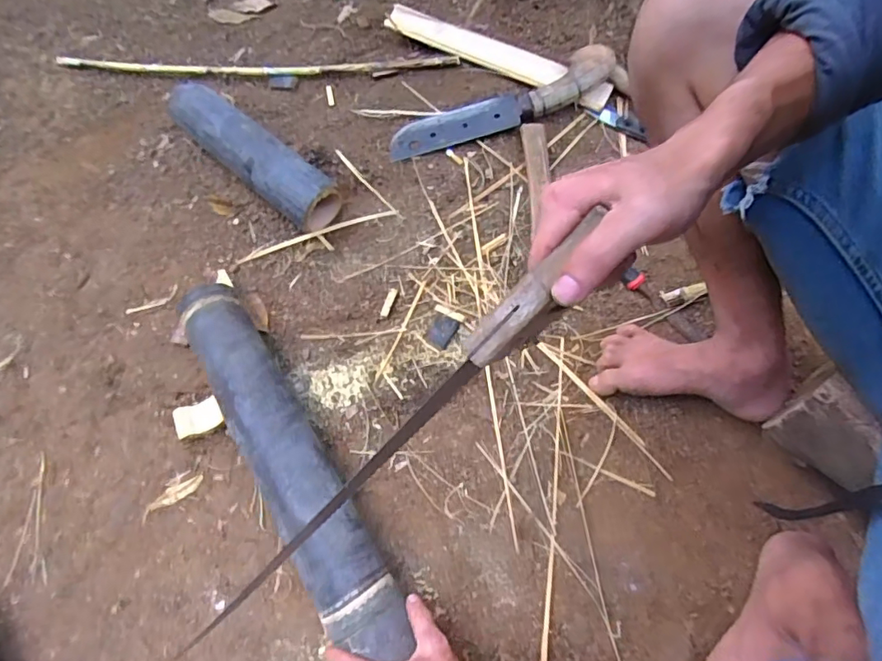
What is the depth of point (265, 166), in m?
0.762
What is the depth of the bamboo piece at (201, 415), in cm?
65.9
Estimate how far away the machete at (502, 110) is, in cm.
83.9
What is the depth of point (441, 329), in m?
0.717
